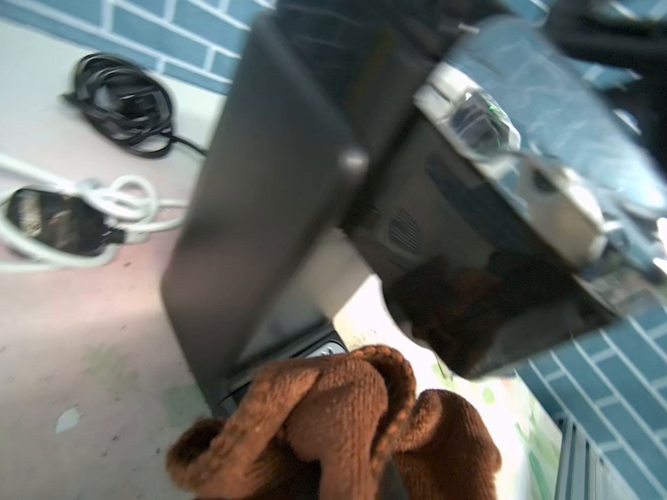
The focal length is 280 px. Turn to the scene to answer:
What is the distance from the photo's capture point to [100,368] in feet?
0.58

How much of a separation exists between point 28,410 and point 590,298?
0.826 ft

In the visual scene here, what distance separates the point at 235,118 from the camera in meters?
0.14

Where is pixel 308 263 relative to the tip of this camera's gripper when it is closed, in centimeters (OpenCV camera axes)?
(-1.7, -5.0, 3.3)

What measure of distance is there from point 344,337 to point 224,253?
0.583 ft

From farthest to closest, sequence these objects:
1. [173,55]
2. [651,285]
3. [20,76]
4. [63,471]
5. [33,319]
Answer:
1. [173,55]
2. [20,76]
3. [33,319]
4. [63,471]
5. [651,285]

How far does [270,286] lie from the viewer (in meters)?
0.13

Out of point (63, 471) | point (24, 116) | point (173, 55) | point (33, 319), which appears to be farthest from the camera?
point (173, 55)

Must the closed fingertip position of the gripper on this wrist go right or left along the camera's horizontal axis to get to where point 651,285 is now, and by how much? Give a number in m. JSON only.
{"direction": "right", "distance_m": 0.075}

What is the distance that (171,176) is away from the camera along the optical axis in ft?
1.00

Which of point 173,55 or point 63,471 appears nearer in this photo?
point 63,471

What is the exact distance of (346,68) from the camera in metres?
0.10

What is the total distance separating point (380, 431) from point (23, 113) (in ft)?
1.21

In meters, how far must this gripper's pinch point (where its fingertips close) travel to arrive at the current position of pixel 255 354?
0.10

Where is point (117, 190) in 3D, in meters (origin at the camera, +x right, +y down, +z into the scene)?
(-0.171, -0.043, 0.236)

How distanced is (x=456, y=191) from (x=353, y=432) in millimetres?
70

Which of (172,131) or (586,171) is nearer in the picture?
(586,171)

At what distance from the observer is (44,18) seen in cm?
35.9

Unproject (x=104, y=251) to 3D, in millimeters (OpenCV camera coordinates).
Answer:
(-161, 2, 207)

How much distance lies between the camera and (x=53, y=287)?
0.19 metres

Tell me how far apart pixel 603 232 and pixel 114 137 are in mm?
365

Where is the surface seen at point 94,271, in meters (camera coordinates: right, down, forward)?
(-0.171, 0.015, 0.210)

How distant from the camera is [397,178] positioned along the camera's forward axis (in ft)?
0.32

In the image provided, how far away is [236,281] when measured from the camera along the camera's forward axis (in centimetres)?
15.0

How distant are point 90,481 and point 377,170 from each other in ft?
0.66

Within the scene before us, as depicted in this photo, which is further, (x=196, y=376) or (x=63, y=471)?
(x=196, y=376)

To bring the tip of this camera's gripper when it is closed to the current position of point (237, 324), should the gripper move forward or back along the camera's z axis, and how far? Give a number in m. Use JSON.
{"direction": "forward", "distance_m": 0.062}
